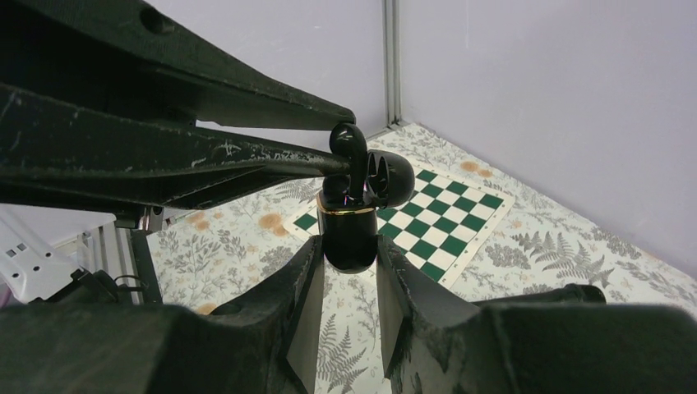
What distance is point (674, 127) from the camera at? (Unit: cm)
48.4 centimeters
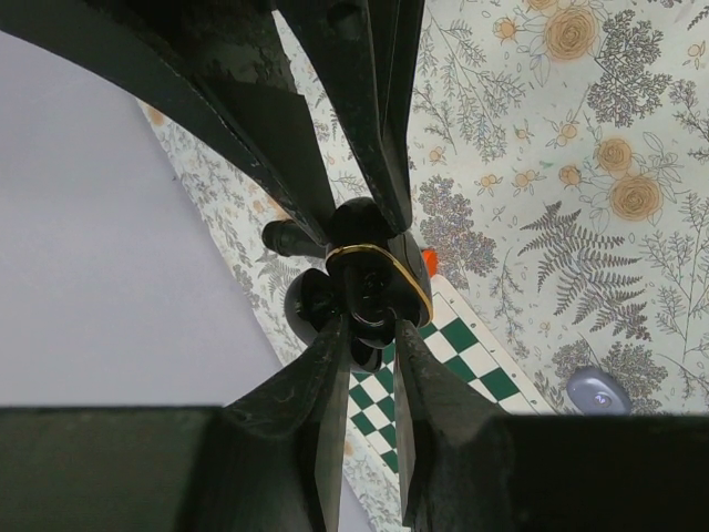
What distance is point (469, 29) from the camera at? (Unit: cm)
42.7 centimeters
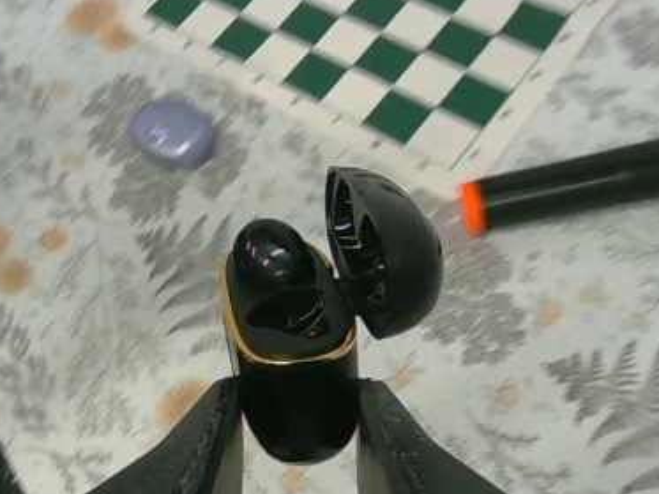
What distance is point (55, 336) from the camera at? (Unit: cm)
51.1 centimeters
